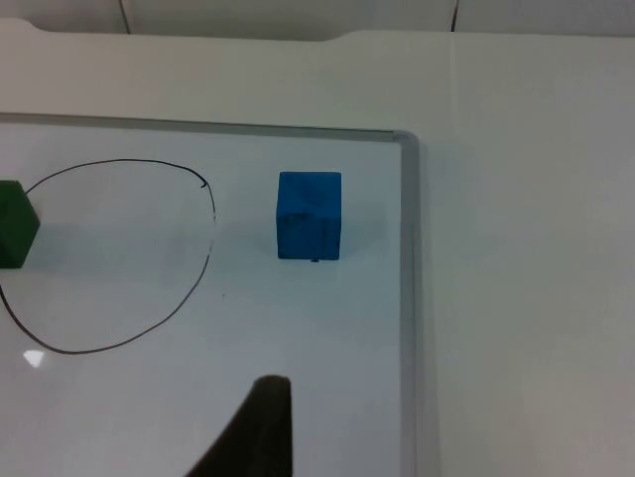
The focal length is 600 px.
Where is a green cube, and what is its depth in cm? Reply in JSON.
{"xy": [15, 224], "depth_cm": 45.7}
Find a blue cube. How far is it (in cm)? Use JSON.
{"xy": [309, 215], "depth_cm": 44.5}
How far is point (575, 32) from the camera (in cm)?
73.1
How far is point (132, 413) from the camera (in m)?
0.399
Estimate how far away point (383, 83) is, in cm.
64.7
